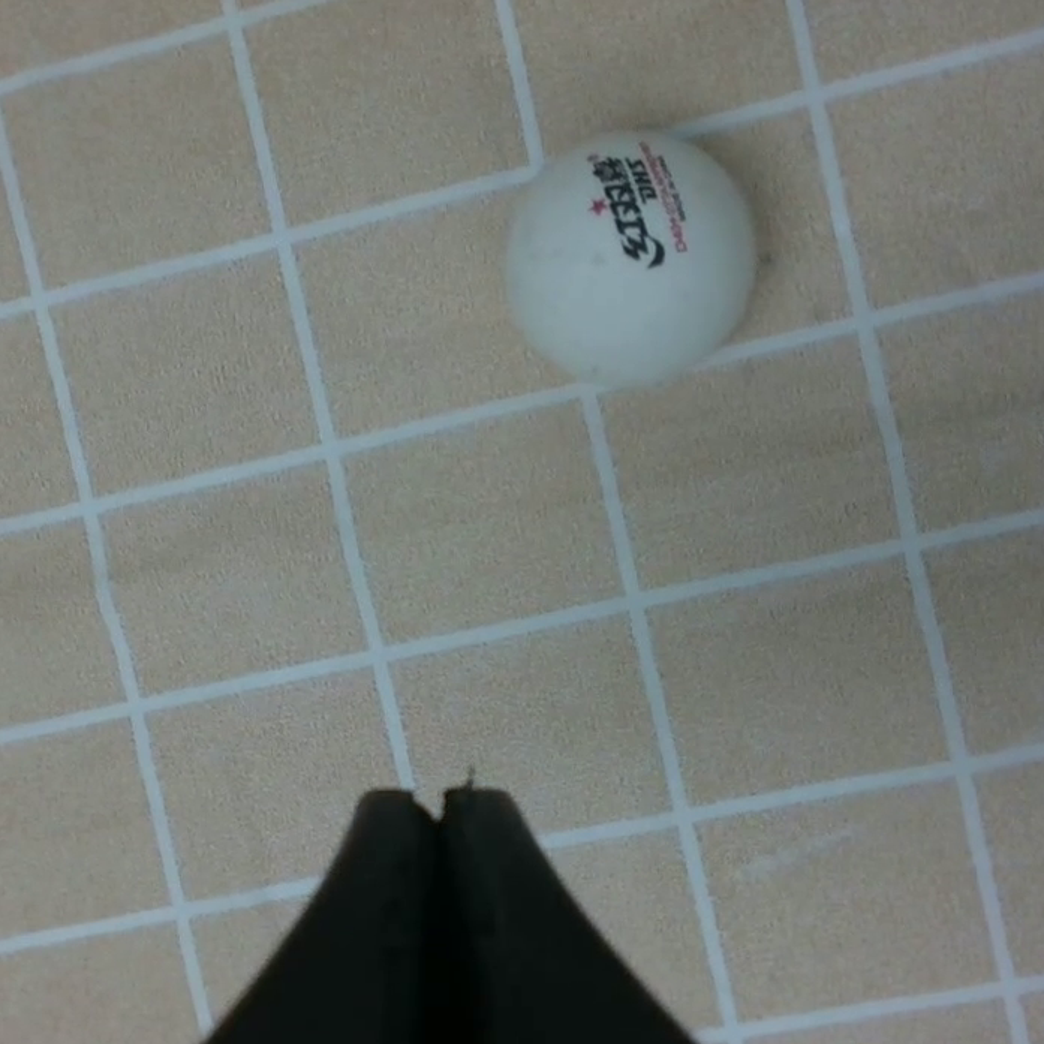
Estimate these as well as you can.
Give me the depth of the table tennis ball at (x=631, y=234). Answer in a sentence.
=> The z-distance from the camera to the table tennis ball at (x=631, y=234) is 7.9 inches.
How wide is the table tennis ball at (x=631, y=234) from the gripper's point of view? Answer in a sentence.
=> The table tennis ball at (x=631, y=234) is roughly 1.5 inches across.
